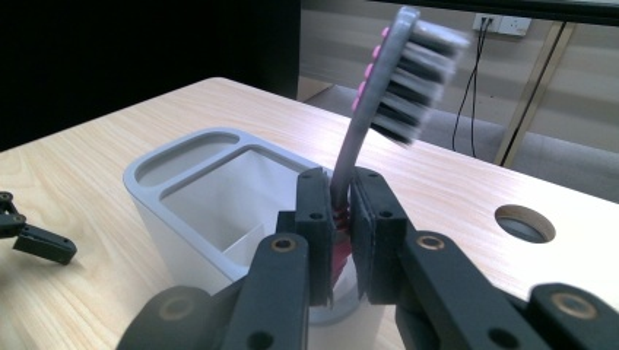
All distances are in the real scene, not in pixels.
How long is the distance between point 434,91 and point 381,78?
1.5 centimetres

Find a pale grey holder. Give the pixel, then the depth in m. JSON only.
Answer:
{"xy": [190, 155], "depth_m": 0.208}

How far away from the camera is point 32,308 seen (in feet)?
0.760

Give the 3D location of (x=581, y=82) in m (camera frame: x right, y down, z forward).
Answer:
(0.968, -0.331, 1.113)

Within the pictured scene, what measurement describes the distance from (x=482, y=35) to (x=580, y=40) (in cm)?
29.9

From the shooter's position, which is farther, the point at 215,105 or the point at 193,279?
the point at 215,105

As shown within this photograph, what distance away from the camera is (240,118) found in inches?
18.71

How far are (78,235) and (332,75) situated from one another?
1599mm

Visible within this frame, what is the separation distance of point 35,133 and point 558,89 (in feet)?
5.602

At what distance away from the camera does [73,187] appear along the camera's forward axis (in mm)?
345

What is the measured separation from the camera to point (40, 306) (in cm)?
23.3

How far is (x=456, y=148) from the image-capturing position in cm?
154.9

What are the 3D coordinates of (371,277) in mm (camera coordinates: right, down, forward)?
(16, 26, 79)

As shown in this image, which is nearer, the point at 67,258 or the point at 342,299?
the point at 342,299

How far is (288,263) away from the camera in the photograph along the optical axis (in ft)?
0.209

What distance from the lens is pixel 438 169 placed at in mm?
366

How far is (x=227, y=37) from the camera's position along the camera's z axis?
4.213 feet

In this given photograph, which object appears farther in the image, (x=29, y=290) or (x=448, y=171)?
(x=448, y=171)
